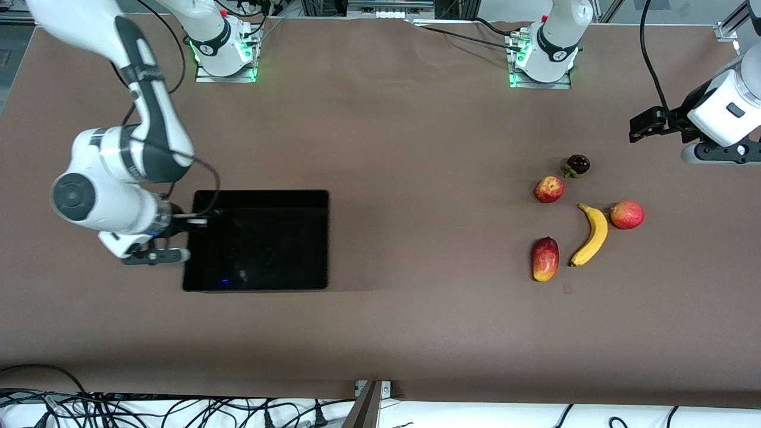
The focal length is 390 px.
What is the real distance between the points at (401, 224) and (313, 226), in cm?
25.2
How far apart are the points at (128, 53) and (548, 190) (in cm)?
99.3
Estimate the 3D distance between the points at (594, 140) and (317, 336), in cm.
100.0
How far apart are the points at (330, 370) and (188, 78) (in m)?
1.015
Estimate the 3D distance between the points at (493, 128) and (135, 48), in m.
0.949
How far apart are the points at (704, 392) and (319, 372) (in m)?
0.960
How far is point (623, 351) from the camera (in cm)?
99.5
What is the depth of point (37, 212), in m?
1.113
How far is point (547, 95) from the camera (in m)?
1.239
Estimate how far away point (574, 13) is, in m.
1.020
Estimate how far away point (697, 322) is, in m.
1.019
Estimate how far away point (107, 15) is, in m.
0.577
